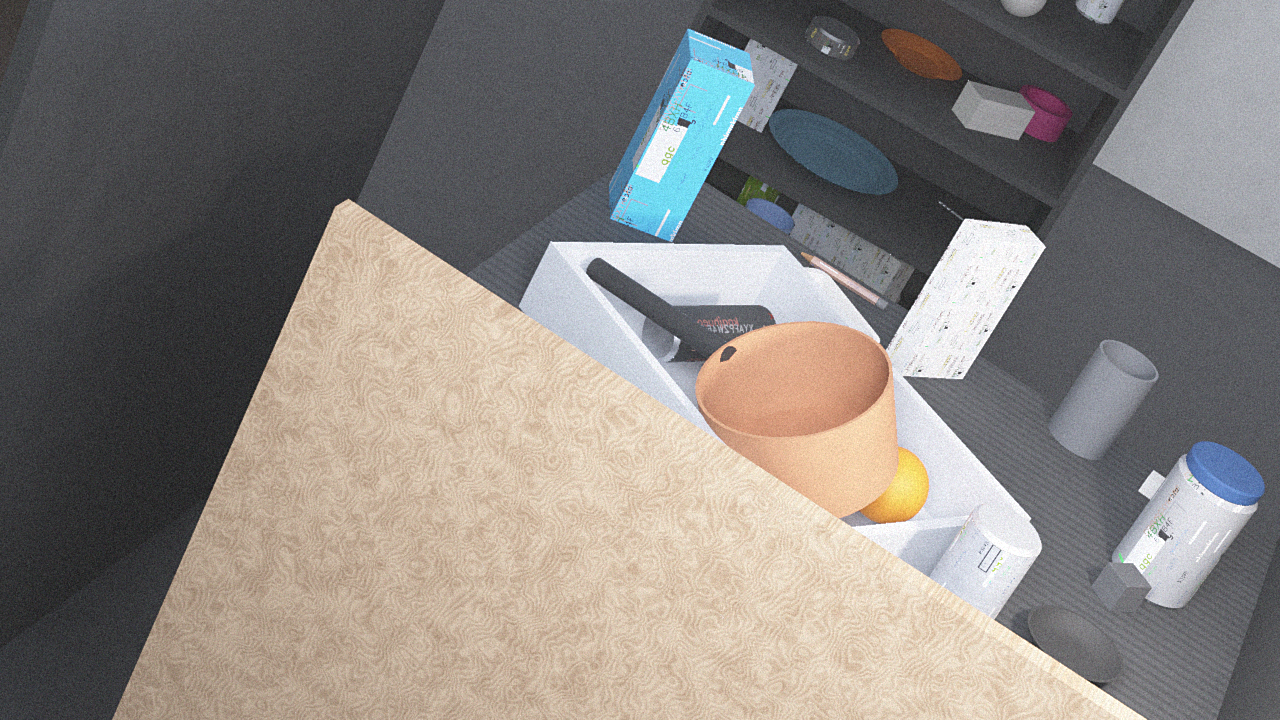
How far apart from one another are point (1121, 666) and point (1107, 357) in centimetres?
44.1

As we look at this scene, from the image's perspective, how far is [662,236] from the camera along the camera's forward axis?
93.56 inches

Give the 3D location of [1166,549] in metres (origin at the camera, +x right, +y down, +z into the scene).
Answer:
(0.493, 0.178, 2.177)

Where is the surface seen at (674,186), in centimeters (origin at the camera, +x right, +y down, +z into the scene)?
(3.5, -17.5, 234.5)

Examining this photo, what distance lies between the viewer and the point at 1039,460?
2346mm

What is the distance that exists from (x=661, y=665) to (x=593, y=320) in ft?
1.340

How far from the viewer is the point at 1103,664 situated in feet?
6.799

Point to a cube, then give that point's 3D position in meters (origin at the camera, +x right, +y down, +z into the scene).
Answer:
[1151,484], at (0.523, 0.127, 2.376)

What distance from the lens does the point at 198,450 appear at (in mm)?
2734

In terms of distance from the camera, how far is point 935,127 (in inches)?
145.02

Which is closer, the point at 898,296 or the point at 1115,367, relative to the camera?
the point at 1115,367

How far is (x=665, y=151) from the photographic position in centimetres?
232.3

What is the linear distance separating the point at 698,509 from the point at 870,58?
7.244 ft

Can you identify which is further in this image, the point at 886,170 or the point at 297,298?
the point at 886,170

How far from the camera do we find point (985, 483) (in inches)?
83.03

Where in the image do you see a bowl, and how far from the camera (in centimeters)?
(1075, 643), 208.7 centimeters

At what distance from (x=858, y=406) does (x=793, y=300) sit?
0.232m

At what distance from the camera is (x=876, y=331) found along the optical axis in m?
2.419

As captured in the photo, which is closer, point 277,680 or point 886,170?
point 277,680
